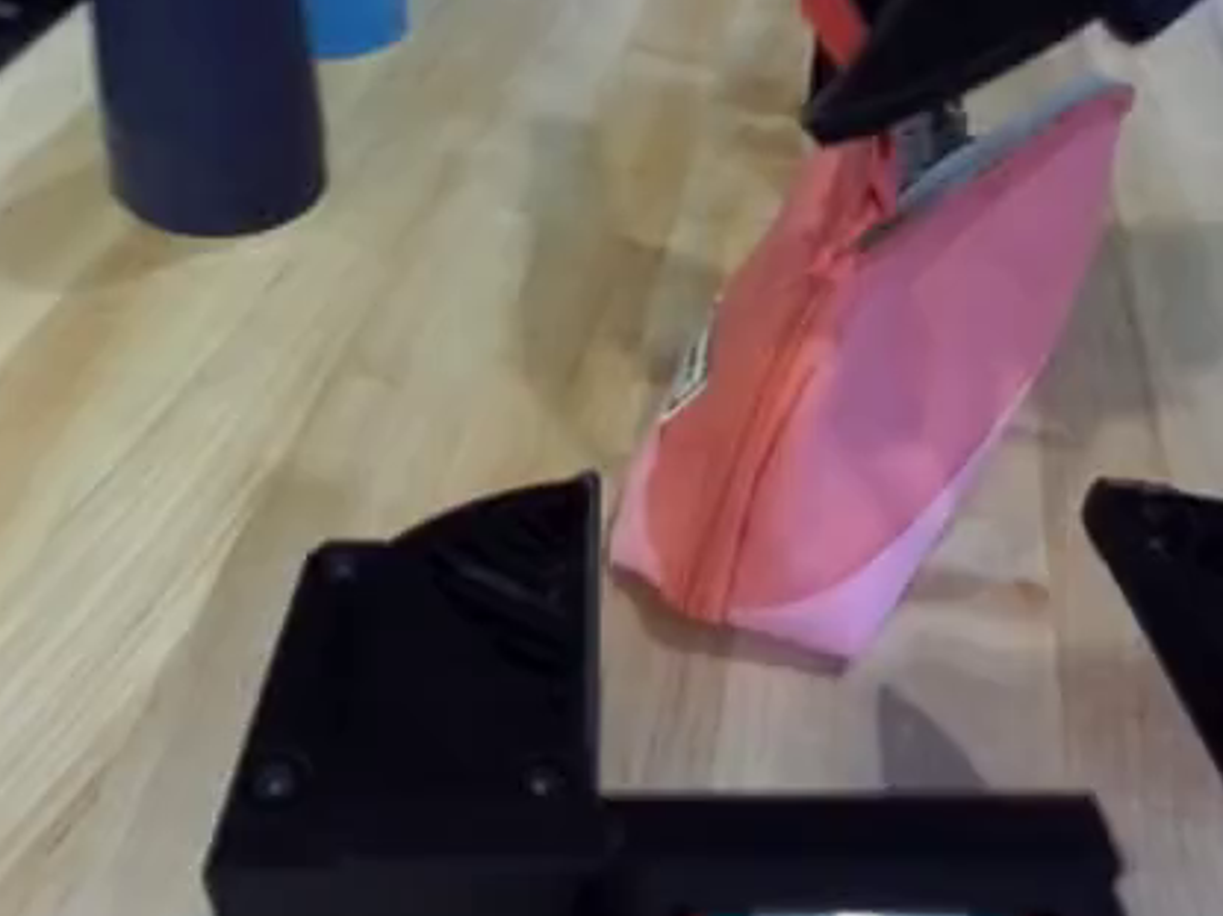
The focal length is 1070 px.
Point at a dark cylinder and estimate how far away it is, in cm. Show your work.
Location: (204, 51)
Edge pixels: (99, 63), (304, 39)
Span in pixels = sqrt((304 - 99)^2 + (63 - 39)^2) = 206 px
Real span ≈ 6.3 cm
Depth = focal length * real span / span in pixels = 1070 * 6.3 / 206 = 32.7 cm
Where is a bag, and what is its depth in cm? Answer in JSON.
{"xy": [864, 360], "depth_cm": 26.4}
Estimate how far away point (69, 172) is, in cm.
38.4
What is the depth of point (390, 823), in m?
0.113
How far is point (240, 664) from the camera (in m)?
0.268
